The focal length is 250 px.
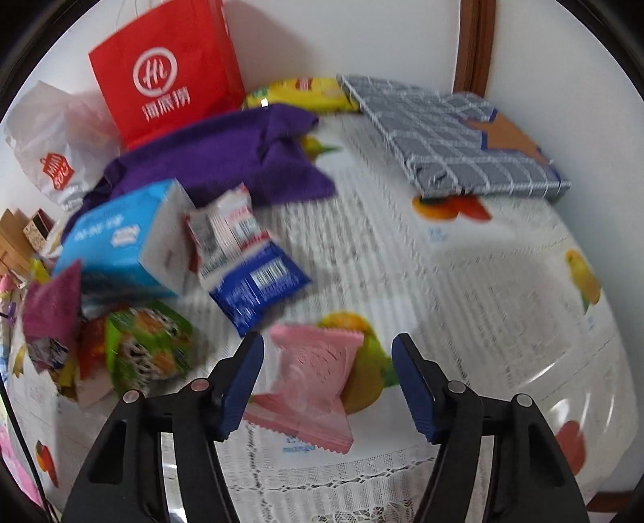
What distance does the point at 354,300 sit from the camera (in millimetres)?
157

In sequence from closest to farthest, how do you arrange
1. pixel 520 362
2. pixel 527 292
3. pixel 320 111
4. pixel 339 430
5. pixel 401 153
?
pixel 339 430
pixel 520 362
pixel 527 292
pixel 401 153
pixel 320 111

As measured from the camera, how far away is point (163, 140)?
317 mm

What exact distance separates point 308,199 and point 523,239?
0.671 feet

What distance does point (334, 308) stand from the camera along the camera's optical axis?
0.507 ft

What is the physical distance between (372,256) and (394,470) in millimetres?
140

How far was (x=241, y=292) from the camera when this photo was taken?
14.7 centimetres

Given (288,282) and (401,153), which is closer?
(288,282)

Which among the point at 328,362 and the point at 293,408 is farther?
the point at 328,362

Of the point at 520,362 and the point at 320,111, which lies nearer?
the point at 520,362

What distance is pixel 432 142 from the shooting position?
0.23 m

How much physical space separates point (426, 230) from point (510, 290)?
0.271 ft

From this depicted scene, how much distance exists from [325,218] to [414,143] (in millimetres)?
121

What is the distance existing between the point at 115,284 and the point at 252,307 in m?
0.12

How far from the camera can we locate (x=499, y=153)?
0.731 ft

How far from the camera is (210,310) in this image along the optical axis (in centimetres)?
16.1

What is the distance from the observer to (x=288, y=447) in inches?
4.01

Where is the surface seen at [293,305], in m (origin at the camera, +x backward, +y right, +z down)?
(-0.158, -0.018, 0.029)

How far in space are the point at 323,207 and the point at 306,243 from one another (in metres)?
0.04

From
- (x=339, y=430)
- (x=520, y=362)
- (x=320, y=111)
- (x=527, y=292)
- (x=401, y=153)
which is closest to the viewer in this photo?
(x=339, y=430)

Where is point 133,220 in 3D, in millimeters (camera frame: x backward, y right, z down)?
(-142, -138, -32)

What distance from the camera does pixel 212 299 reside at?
0.17 m

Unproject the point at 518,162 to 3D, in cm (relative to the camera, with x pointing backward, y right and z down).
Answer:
(-20.9, 23.3, -12.3)
